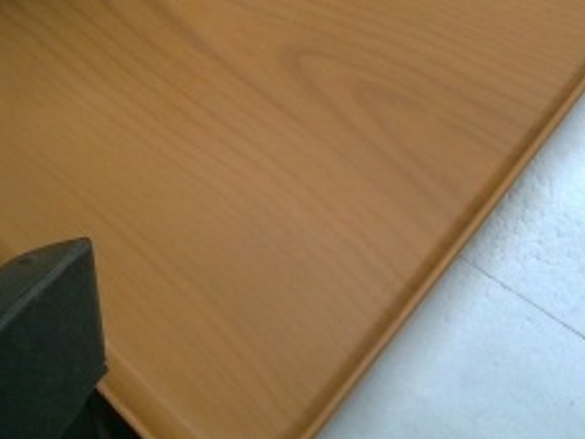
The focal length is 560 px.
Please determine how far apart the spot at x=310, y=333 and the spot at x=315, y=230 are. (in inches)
The distance is about 1.5 in.
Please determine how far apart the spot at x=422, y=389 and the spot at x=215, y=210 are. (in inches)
The distance is about 3.8 in.
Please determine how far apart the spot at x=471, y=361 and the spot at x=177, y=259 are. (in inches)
The distance is about 4.2 in.
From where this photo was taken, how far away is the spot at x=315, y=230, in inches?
That's 7.7 in.
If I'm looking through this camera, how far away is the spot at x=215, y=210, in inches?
It's 8.2 in away.
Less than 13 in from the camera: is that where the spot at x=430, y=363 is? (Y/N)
Y
